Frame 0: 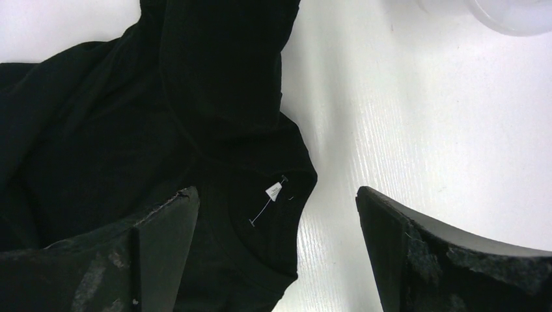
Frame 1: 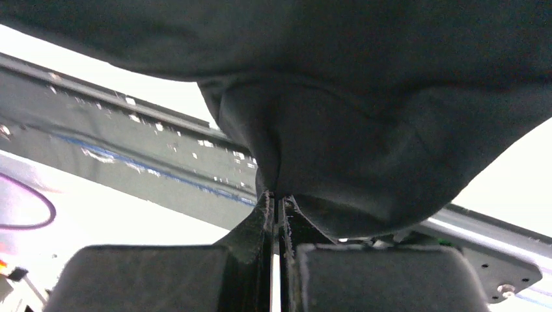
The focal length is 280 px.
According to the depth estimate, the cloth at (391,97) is 210 mm from the camera.
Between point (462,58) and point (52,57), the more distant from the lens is point (52,57).
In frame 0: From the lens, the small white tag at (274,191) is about 255 mm away.
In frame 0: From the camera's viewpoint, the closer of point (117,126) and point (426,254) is point (426,254).
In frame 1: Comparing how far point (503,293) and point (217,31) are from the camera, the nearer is point (217,31).
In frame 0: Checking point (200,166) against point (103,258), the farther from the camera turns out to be point (200,166).
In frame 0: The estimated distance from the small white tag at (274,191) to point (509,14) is 251 mm.
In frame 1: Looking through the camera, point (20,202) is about 424 mm away.
